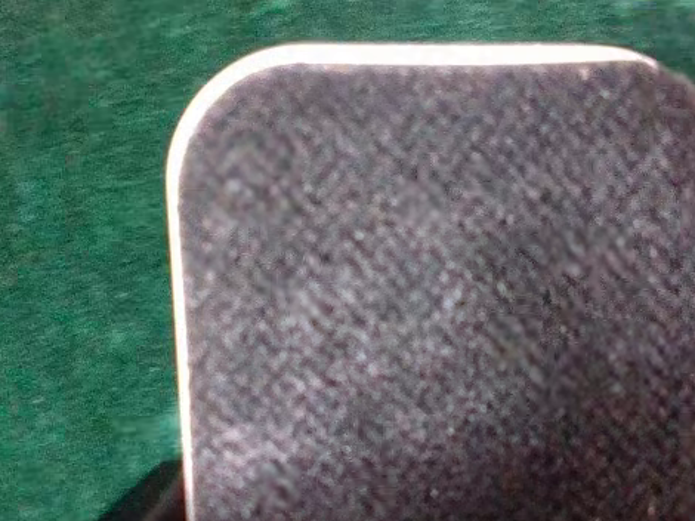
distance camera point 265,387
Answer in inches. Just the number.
3.4

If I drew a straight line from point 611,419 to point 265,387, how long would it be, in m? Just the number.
0.035

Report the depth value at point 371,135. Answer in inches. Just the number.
3.3

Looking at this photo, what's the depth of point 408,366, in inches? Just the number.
3.4

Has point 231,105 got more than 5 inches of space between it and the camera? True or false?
false

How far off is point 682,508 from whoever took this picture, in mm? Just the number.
88

